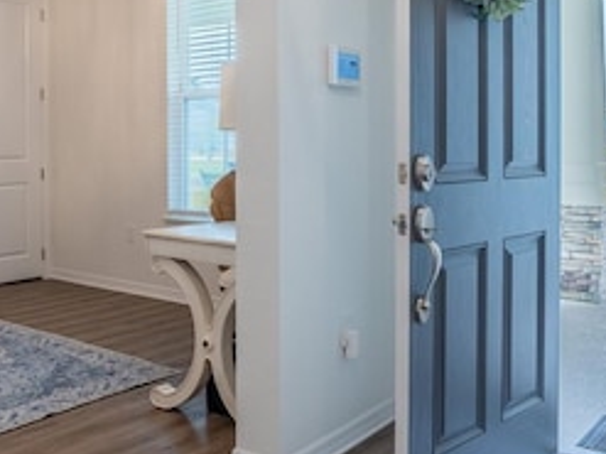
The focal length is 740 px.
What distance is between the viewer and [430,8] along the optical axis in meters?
2.02

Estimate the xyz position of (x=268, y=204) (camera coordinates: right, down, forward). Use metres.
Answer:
(-0.12, -0.08, 2.50)

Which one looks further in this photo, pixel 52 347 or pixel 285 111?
pixel 52 347

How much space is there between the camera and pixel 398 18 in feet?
6.48

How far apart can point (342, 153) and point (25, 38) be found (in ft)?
13.8

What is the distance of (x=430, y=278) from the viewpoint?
2.08m

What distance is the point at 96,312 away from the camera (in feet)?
16.4

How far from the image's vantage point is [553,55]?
2601 mm

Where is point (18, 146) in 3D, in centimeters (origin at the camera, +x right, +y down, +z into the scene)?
(-237, -68, 596)

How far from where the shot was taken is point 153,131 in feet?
17.8

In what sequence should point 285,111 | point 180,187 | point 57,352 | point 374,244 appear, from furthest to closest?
point 180,187 → point 57,352 → point 374,244 → point 285,111

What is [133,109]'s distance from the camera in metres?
5.53

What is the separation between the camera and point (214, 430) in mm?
3049

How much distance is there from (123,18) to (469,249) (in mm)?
4116

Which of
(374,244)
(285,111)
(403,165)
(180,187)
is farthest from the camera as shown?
(180,187)

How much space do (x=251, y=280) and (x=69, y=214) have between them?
3.93 metres

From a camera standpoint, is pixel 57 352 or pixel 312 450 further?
pixel 57 352

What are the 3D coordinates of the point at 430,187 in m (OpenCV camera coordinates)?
(0.35, -0.12, 2.06)

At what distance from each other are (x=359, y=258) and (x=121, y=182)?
3.27 meters

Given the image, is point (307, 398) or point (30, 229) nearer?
point (307, 398)

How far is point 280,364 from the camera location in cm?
255

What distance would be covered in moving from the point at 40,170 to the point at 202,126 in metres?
1.77

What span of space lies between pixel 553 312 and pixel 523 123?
73 centimetres
